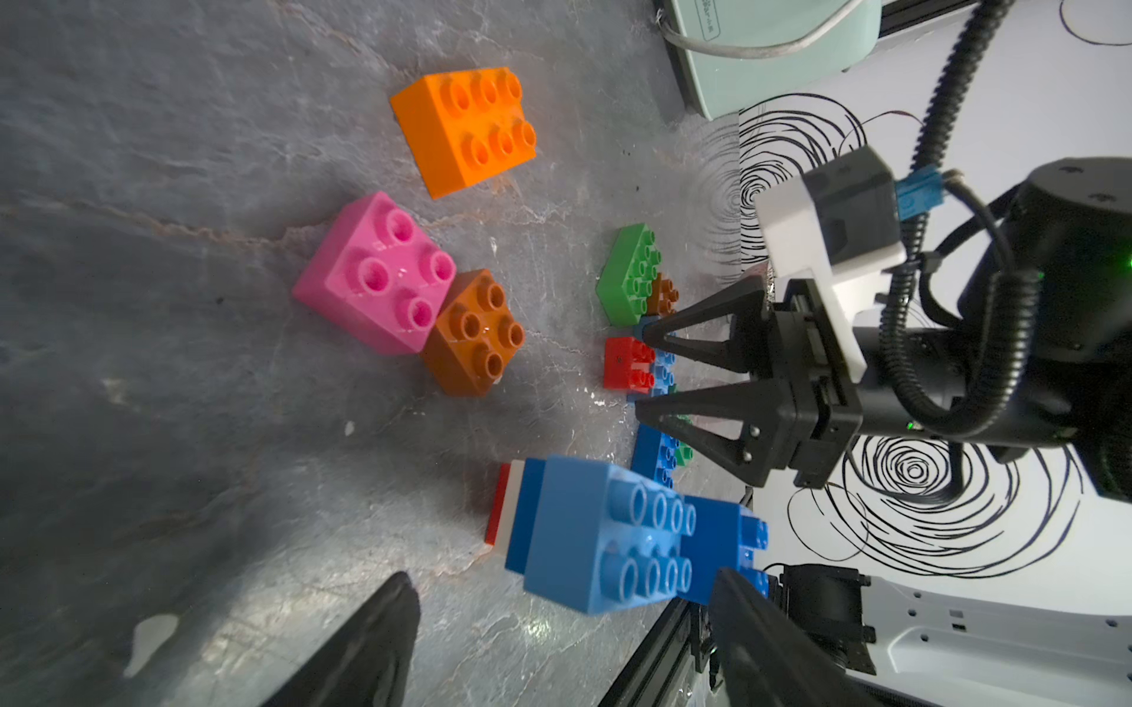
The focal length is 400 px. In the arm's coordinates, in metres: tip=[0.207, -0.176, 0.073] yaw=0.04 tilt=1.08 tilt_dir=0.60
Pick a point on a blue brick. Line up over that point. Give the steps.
Blue brick: pixel (603, 561)
Going straight down, the gripper lands at: (561, 581)
Gap right in the picture ≈ 0.002 m
Gap up in the picture ≈ 0.006 m
Picture right, in the arm's axes = (cos(yaw), sin(yaw)) = (cos(0.04), sin(0.04)) = (0.999, 0.040)
Picture up, in the arm's axes = (-sin(yaw), cos(yaw)) = (-0.040, 0.999)
Move = gap right · picture right + gap up · picture up = 0.002 · (0.999, 0.040) + 0.006 · (-0.040, 0.999) = (0.002, 0.006) m
Goal = tip + move = (0.207, -0.176) + (0.002, 0.006) = (0.209, -0.170) m
Distance to move = √(0.002² + 0.006²) = 0.006 m
Already lined up (within 0.02 m)? 0.006 < 0.02, so yes
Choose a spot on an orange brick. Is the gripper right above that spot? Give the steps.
Orange brick: pixel (469, 136)
Going straight down, the gripper lands at: (561, 581)
Gap right in the picture ≈ 0.016 m, ignoring height (the point only appears left of the landing spot because of the viewpoint)
Gap up in the picture ≈ 0.123 m
Picture right, in the arm's axes = (cos(yaw), sin(yaw)) = (cos(0.04), sin(0.04)) = (0.999, 0.040)
Picture up, in the arm's axes = (-sin(yaw), cos(yaw)) = (-0.040, 0.999)
Move = gap right · picture right + gap up · picture up = 0.016 · (0.999, 0.040) + 0.123 · (-0.040, 0.999) = (0.011, 0.124) m
Goal = tip + move = (0.207, -0.176) + (0.011, 0.124) = (0.218, -0.052) m
Distance to move = √(0.011² + 0.124²) = 0.124 m
Lined up (within 0.02 m)? 0.124 ≥ 0.02, so no
